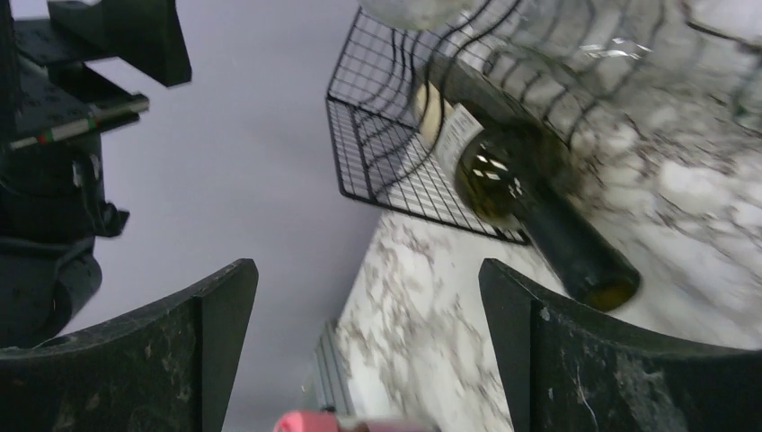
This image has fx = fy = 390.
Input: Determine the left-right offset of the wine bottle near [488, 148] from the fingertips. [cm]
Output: right: 7.1 centimeters
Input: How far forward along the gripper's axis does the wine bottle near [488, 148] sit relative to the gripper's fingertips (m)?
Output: ~0.107 meters
